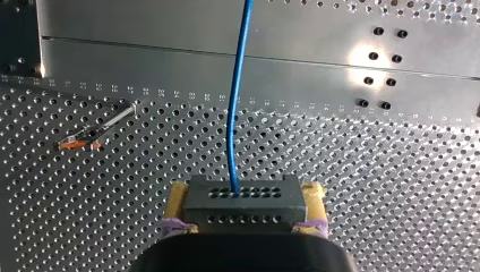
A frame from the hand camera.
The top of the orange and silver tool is 16 cm above the table.
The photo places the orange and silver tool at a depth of 31 cm.
